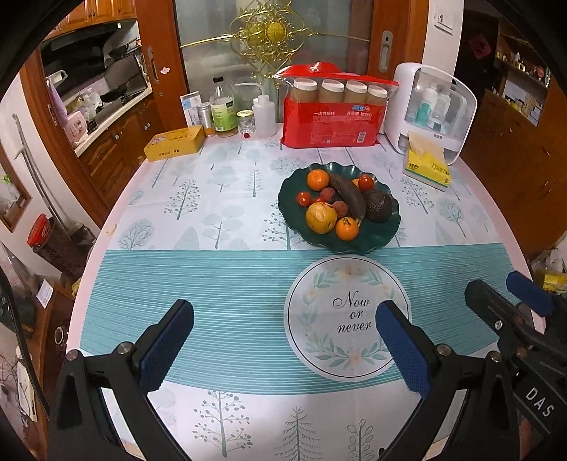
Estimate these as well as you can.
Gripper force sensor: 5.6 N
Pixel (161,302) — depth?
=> 31.2cm
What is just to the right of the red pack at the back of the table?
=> A white container with a clear cover is just to the right of the red pack.
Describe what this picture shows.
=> A black robot gripper reaches over a table with a tree-patterned cover, where a dark green plate of fruit sits in front of bottles, boxes and a red pack.
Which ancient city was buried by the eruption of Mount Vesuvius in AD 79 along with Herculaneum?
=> Pompeii
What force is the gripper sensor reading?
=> The gripper force sensor reads 5.6 N.
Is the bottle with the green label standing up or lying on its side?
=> Standing upright
